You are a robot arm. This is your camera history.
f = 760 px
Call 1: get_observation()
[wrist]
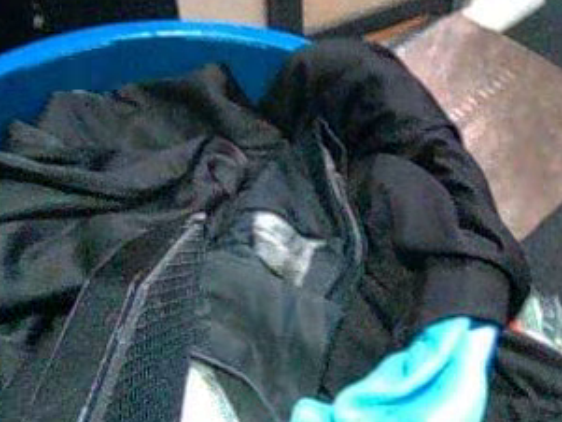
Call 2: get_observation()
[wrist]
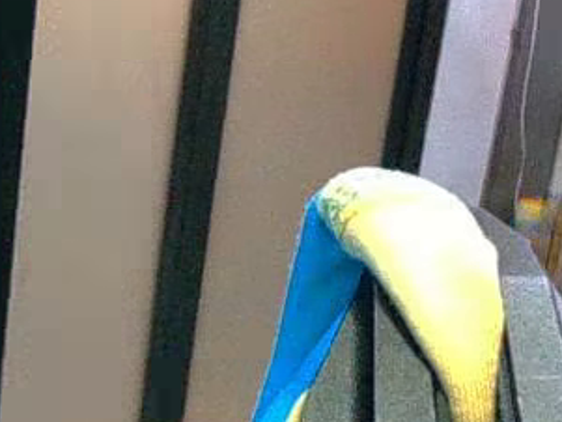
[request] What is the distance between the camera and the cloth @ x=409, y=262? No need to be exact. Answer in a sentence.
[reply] Along the camera's viewing axis, the cloth @ x=409, y=262 is 78 millimetres out.
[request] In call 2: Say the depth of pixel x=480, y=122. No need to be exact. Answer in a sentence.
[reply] Pixel x=480, y=122 lies at roughly 1229 millimetres from the camera.
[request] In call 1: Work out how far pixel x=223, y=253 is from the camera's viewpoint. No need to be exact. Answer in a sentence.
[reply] The estimated depth of pixel x=223, y=253 from the camera is 415 millimetres.
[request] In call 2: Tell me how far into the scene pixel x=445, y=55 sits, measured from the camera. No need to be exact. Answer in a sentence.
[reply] Relative to the camera, pixel x=445, y=55 sits at a depth of 1118 millimetres.
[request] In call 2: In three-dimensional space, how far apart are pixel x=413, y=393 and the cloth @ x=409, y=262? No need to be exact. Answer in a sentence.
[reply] Measured in 3D, the distance from pixel x=413, y=393 to the cloth @ x=409, y=262 is 13 millimetres.
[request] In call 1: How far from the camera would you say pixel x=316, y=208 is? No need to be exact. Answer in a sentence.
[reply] From the lens, pixel x=316, y=208 is about 435 millimetres away.
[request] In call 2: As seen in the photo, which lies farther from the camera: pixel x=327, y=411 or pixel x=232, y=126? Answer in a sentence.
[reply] Of pixel x=327, y=411 and pixel x=232, y=126, the one farther from the camera is pixel x=232, y=126.
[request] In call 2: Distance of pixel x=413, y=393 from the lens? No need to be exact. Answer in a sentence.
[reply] The estimated depth of pixel x=413, y=393 from the camera is 71 millimetres.
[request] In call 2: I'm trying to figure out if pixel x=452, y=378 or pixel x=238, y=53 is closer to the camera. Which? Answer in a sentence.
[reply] Pixel x=452, y=378 and pixel x=238, y=53 differ in depth, and the closer of them is pixel x=452, y=378.
